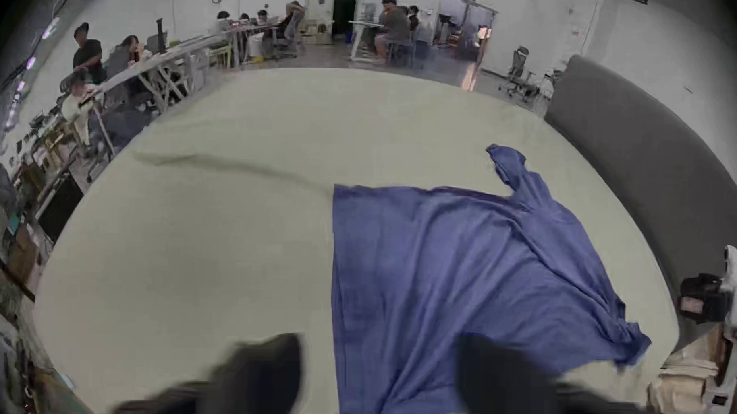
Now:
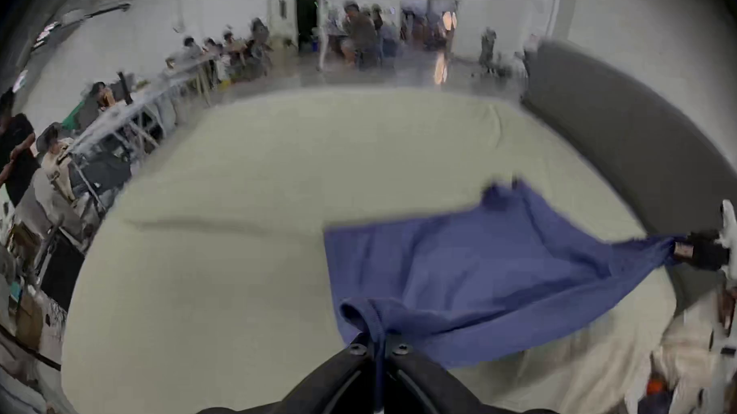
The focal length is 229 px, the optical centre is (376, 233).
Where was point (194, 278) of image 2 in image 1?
[190, 215]
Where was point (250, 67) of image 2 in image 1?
[281, 47]
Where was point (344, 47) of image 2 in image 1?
[377, 40]
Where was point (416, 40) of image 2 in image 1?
[449, 47]
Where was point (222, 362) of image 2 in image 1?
[199, 304]
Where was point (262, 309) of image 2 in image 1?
[256, 254]
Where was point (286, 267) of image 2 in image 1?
[291, 215]
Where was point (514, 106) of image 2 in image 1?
[538, 119]
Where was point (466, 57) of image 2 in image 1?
[496, 71]
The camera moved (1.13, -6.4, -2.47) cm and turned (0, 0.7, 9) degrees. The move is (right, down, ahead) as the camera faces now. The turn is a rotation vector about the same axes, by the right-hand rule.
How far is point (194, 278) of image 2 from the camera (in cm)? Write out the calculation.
Match in image 1: (190, 215)
Lens distortion: too large to triangulate
Depth ≈ 33.6 cm
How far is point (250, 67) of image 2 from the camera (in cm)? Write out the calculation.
Match in image 1: (281, 47)
Lens distortion: too large to triangulate
Depth ≈ 306.7 cm
